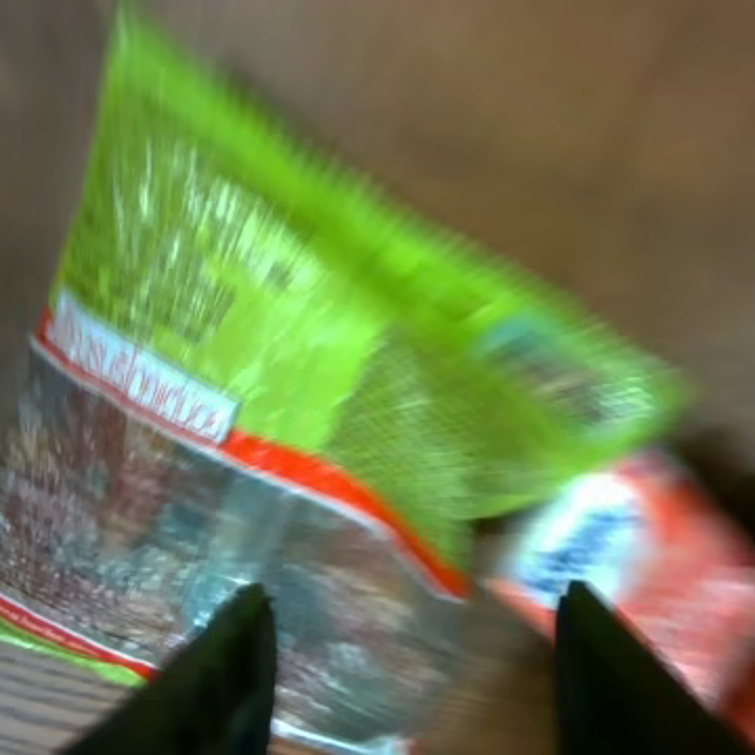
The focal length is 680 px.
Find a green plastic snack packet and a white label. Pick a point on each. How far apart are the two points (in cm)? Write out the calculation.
Green plastic snack packet: at (317, 389), depth ≈ 14.2 cm
White label: at (116, 363), depth ≈ 14.7 cm
Gap across the image ≈ 4.5 cm
Depth gap = 14.7 - 14.2 = 0.5 cm
Total distance = √(gap across the image² + depth gap²) = √(4.5² + 0.5²) = 4.5 cm
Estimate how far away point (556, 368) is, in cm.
15.3
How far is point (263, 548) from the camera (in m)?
0.162
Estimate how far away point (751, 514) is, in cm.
19.8
